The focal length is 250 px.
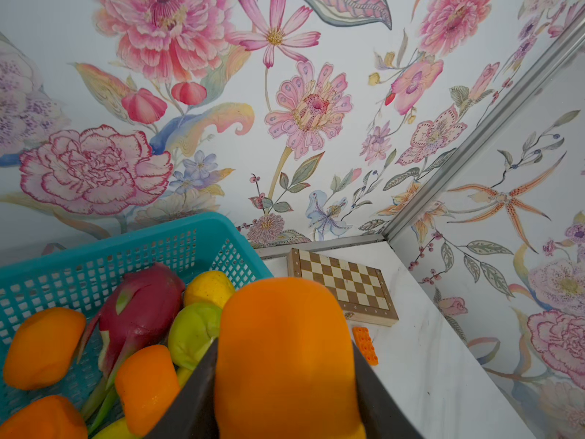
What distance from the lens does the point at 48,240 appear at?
0.328 metres

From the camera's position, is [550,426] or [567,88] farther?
[550,426]

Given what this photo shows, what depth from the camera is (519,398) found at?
23.74 inches

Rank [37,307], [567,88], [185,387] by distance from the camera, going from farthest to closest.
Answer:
[567,88], [37,307], [185,387]

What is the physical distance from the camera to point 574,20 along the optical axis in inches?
19.08

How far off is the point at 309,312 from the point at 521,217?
0.716m

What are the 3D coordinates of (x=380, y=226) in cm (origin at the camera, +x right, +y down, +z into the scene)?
(28.4, 2.0, 80.8)

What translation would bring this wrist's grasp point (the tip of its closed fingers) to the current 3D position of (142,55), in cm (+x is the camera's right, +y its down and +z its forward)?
(-15.0, -20.6, 14.7)

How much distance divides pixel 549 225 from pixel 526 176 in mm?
109

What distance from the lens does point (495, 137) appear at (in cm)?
61.0

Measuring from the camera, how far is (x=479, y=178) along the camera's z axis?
2.106 ft

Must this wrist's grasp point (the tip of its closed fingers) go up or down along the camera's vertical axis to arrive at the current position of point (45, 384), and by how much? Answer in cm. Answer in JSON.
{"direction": "down", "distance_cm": 11.0}

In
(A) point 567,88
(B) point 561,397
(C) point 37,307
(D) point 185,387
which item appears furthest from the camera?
(B) point 561,397

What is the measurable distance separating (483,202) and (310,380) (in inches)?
29.23

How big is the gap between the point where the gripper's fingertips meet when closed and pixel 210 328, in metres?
0.224

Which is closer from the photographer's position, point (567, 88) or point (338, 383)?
point (338, 383)

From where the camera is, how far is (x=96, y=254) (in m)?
0.291

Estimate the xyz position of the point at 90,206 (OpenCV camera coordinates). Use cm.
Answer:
(-27.6, -1.7, 32.4)

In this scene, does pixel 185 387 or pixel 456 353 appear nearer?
pixel 185 387

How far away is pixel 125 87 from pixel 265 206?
29.6cm

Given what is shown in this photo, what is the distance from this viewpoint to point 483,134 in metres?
0.611

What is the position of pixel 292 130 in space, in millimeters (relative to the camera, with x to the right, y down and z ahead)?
(-1, -136, 396)

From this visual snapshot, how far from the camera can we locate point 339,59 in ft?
1.127

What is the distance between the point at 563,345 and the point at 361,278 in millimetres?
426

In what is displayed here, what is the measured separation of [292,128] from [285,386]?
0.369 m

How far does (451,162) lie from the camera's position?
2.202ft

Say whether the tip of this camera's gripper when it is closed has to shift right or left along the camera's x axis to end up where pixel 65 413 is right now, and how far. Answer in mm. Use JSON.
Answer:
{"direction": "left", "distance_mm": 211}
